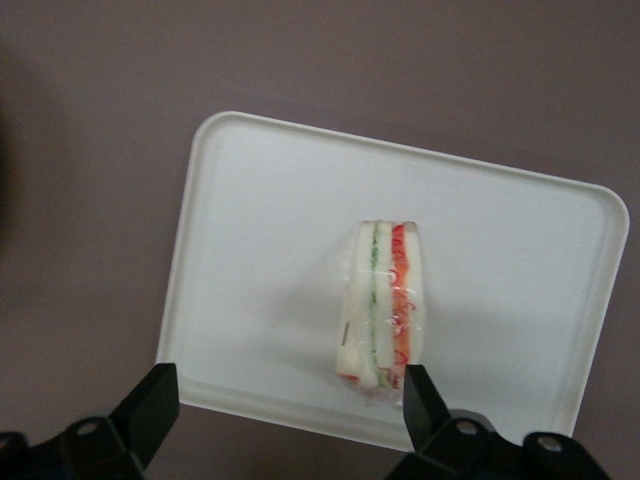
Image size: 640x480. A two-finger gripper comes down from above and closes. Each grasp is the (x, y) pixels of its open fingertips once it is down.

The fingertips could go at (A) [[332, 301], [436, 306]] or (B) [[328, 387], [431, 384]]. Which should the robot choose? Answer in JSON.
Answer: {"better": "A", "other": "off_balance"}

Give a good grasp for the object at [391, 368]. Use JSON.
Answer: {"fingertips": [[335, 297], [434, 313]]}

